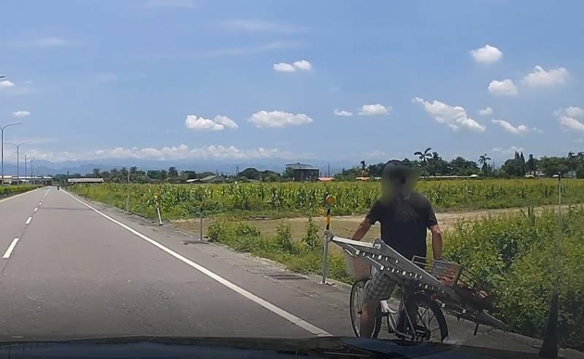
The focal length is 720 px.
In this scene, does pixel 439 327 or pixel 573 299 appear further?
pixel 573 299

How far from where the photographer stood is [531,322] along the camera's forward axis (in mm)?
8250

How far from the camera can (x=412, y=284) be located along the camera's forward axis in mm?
6500

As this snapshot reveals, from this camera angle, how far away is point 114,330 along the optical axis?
824 cm

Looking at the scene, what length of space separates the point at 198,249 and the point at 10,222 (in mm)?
13679

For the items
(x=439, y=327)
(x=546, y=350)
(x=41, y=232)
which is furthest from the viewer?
(x=41, y=232)

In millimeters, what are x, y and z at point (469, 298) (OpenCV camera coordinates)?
(1635, 1103, 6625)

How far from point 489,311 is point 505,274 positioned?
2838mm

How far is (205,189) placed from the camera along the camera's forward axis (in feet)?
172

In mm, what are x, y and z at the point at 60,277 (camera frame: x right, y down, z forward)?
(-4186, 1779, 12992)

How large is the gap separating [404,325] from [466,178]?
44.9 feet

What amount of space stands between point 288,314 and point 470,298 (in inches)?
135

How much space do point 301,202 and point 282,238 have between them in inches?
1065

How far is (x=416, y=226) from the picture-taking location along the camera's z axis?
6789mm

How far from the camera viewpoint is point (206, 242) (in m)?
22.5

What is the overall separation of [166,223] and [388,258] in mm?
28154

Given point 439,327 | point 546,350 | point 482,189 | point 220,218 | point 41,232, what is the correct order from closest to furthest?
1. point 546,350
2. point 439,327
3. point 41,232
4. point 220,218
5. point 482,189

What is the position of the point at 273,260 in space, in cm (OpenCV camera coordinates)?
(-44, 194, 1709)

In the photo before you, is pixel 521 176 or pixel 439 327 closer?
pixel 439 327

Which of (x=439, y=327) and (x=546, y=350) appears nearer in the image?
(x=546, y=350)

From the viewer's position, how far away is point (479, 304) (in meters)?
6.71

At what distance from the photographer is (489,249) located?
37.8ft

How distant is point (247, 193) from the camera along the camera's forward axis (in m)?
47.0
